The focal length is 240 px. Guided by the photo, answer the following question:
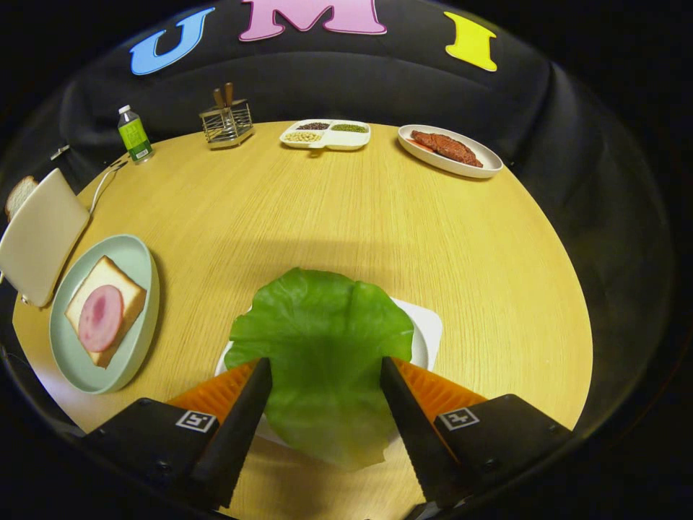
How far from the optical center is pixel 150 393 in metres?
0.11

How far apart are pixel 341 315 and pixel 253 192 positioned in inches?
9.05

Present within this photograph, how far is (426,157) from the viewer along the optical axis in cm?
33.7

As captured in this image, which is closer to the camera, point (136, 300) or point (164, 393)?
point (164, 393)

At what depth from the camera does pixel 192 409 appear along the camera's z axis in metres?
0.07

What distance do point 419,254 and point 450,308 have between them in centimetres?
6.8

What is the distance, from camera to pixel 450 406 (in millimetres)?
77

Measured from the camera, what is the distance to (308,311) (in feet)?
0.49

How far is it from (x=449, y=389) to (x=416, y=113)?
2.258 ft

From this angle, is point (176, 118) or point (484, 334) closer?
point (484, 334)

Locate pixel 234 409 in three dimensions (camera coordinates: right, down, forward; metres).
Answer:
(-0.047, 0.074, 0.075)

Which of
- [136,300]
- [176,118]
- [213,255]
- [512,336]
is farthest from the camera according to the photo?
[176,118]

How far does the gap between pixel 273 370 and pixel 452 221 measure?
0.26 meters

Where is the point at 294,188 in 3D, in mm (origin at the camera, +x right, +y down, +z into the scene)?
(-66, -109, 293)

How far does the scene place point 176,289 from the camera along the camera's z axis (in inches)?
6.97

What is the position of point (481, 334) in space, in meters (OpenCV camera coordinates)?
(0.116, 0.070, 0.168)

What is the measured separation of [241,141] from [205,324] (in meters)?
0.43

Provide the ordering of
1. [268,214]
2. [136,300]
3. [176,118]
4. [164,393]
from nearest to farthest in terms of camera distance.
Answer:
[164,393], [136,300], [268,214], [176,118]

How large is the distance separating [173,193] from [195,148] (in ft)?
0.79

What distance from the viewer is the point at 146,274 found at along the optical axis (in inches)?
6.79

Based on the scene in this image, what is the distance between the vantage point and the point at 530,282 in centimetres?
21.0

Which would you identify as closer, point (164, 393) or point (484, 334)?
point (164, 393)

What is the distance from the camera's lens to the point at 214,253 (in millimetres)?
210
